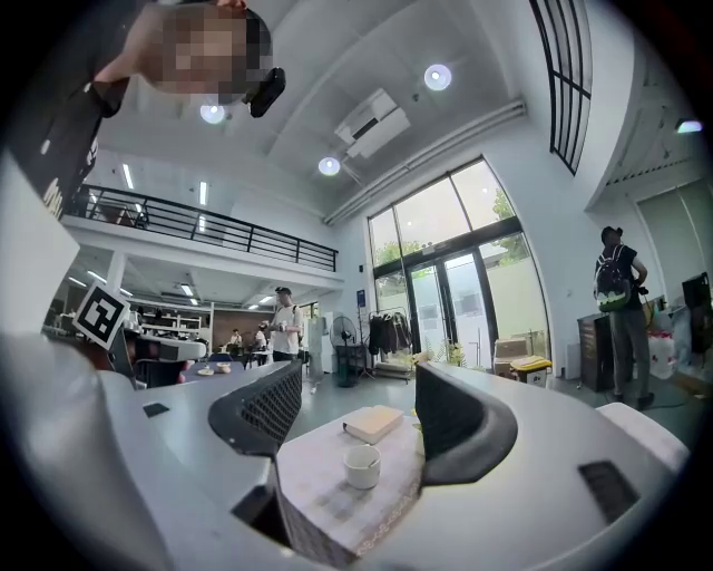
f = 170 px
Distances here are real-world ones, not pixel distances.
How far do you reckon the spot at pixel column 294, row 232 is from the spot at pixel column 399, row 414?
4.58 metres

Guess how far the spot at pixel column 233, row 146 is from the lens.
3.27 metres

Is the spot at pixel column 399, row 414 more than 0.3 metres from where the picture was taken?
yes

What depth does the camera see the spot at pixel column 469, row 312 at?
2.66 metres

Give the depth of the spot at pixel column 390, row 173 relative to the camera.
3.51 metres

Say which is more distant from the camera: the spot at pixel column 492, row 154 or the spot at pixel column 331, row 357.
the spot at pixel column 331, row 357

